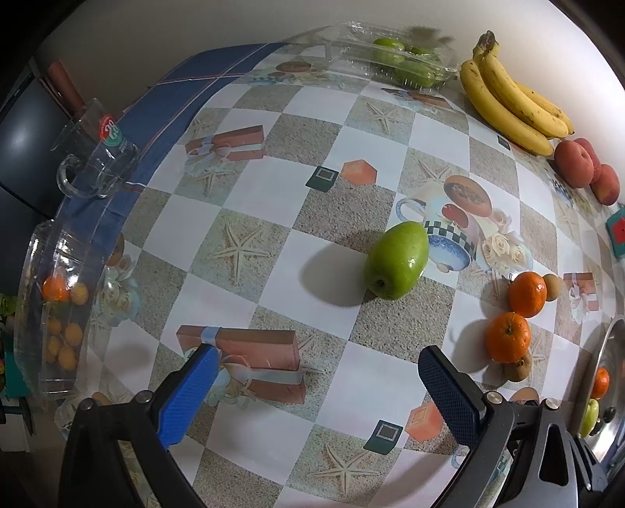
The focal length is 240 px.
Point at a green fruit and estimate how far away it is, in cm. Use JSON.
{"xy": [395, 260], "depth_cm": 13.2}
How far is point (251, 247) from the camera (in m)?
0.175
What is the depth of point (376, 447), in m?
0.130
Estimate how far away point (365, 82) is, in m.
0.229
